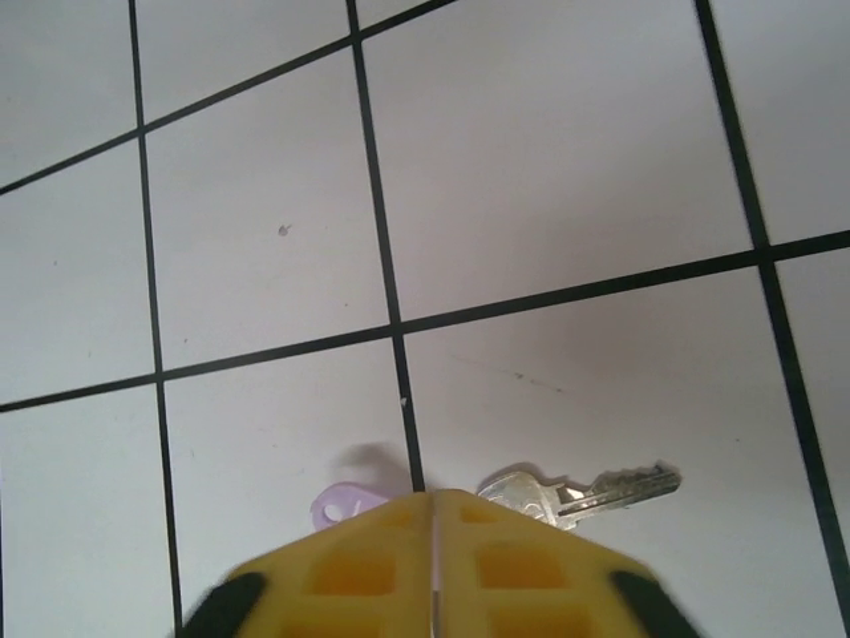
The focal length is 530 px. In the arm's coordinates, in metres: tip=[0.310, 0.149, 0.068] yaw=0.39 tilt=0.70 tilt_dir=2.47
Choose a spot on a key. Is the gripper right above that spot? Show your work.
Key: pixel (559, 504)
Where the gripper would land: (513, 472)
Gap right in the image ≈ 0.012 m
Gap up in the image ≈ -0.007 m
Image right, in the arm's axes = (cos(yaw), sin(yaw)) = (cos(0.39), sin(0.39)) = (0.925, 0.380)
Image up, in the arm's axes = (-sin(yaw), cos(yaw)) = (-0.380, 0.925)
Move = gap right × image right + gap up × image up = 0.012 × (0.925, 0.380) + (-0.007) × (-0.380, 0.925) = (0.014, -0.002) m
New position = tip + move = (0.310, 0.149) + (0.014, -0.002) = (0.324, 0.147) m
Distance to move = √(0.014² + (-0.002)²) = 0.014 m
Lined up (within 0.02 m)? 0.014 < 0.02, so yes
